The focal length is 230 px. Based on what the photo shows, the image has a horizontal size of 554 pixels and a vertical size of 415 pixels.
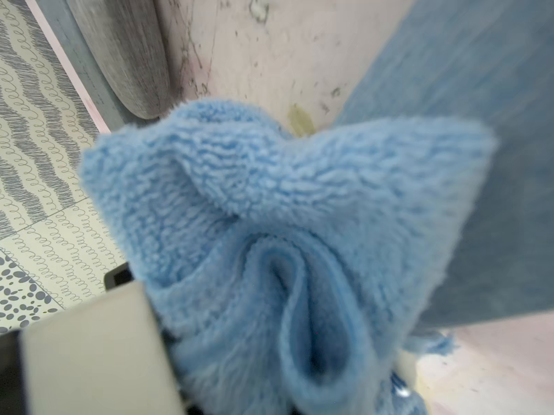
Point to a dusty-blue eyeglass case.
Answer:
(519, 150)

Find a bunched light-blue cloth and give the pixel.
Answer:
(261, 201)

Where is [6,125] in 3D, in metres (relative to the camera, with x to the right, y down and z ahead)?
(-0.514, -0.146, 0.413)

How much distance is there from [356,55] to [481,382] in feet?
0.495

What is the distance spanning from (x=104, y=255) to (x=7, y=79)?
396 millimetres

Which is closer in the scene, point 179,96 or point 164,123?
point 164,123

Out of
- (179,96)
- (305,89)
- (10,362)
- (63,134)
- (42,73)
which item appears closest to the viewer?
(10,362)

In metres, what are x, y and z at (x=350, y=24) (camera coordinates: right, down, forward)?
(0.024, -0.057, 0.078)

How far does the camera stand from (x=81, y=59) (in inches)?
7.57

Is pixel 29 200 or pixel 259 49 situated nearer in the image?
pixel 259 49

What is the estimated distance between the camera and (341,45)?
3.27 inches

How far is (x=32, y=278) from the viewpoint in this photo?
0.503 metres

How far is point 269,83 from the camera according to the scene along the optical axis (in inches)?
4.42

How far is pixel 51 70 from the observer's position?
437 millimetres

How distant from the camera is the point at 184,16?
0.128m

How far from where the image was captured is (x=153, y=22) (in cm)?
13.5

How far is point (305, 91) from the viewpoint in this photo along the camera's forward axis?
0.333 ft

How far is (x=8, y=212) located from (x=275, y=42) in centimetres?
65.0

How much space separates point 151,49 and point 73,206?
561 mm
